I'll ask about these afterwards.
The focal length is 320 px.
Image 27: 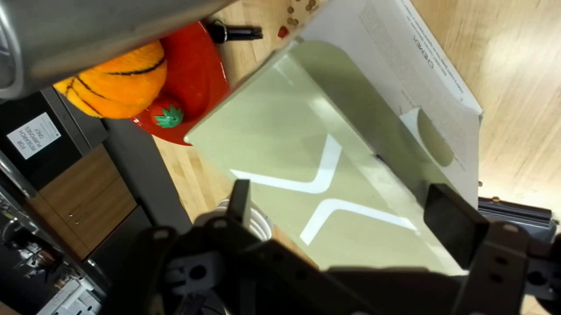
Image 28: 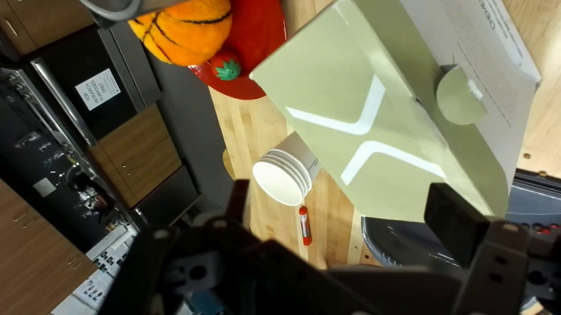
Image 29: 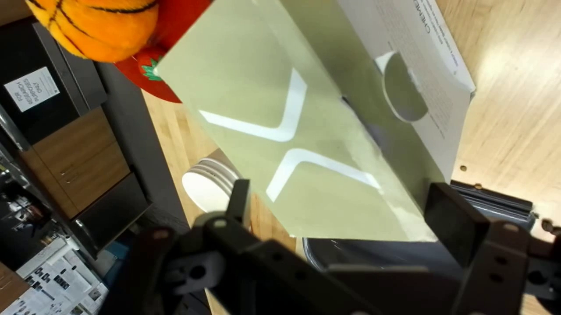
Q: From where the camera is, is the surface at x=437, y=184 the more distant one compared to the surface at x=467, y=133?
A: no
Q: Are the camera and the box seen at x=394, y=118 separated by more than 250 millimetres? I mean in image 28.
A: no
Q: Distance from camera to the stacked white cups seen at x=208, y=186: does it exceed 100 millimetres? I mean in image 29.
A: yes
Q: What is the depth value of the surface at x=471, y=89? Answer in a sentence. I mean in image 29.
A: Relative to the camera, the surface at x=471, y=89 sits at a depth of 255 millimetres.
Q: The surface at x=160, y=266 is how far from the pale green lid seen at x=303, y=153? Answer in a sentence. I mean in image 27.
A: distance from the pale green lid seen at x=303, y=153 to the surface at x=160, y=266 is roughly 94 millimetres
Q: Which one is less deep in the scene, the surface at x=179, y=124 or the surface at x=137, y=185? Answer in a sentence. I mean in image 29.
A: Of the surface at x=179, y=124 and the surface at x=137, y=185, the camera is closer to the surface at x=179, y=124.
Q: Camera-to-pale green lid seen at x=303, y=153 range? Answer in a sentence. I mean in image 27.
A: The distance from the camera to the pale green lid seen at x=303, y=153 comes out to 166 millimetres.
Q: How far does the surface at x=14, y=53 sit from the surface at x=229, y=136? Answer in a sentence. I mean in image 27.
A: The Euclidean distance from the surface at x=229, y=136 to the surface at x=14, y=53 measures 99 millimetres.
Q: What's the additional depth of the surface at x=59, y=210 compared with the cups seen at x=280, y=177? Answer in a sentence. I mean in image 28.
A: The surface at x=59, y=210 is farther from the camera than the cups seen at x=280, y=177 by 2557 millimetres.
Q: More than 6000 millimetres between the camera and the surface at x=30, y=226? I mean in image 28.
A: no
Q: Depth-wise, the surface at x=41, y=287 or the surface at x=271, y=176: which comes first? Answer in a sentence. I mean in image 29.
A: Between the surface at x=41, y=287 and the surface at x=271, y=176, the one closer to the camera is the surface at x=271, y=176.
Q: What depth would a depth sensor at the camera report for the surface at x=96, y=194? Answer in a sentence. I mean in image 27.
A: In camera coordinates, the surface at x=96, y=194 has a depth of 2865 millimetres.
